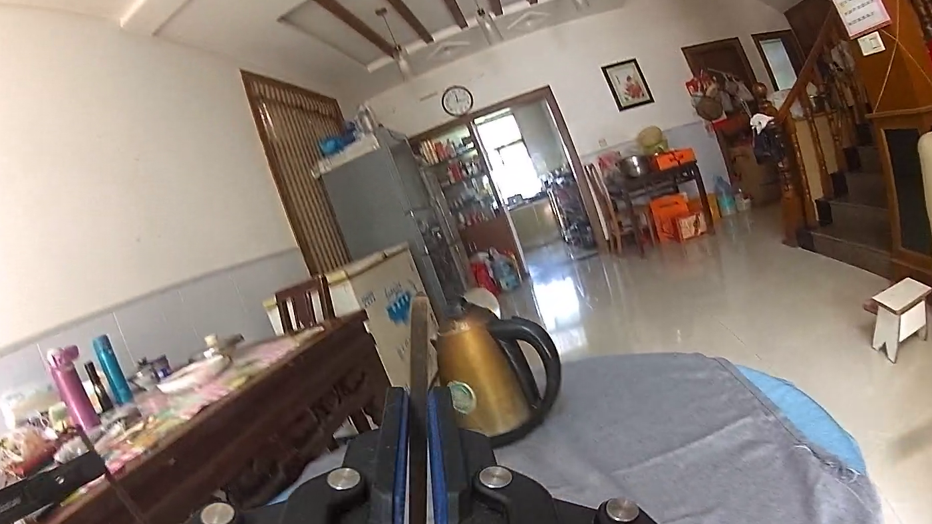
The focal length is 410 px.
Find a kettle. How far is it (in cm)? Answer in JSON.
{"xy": [484, 367], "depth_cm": 59.9}
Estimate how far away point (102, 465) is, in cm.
20.4
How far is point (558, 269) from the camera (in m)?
4.338
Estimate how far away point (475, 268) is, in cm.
442.9
